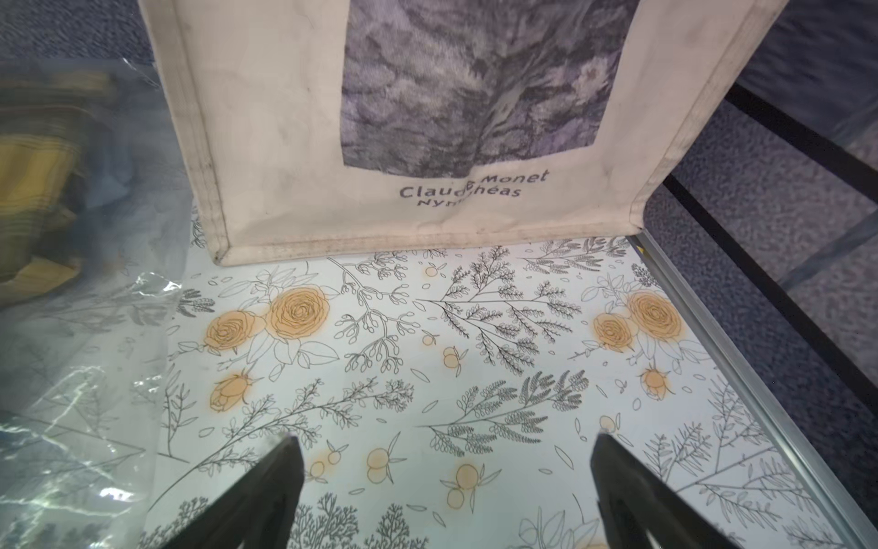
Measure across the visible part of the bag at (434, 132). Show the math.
Physical size ≈ 33.4 cm
Edges: (177, 132), (698, 132)
Size in pixels = 698 − 177 = 521 px
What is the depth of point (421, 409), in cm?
18.1
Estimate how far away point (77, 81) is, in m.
0.258
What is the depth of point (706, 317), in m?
0.247
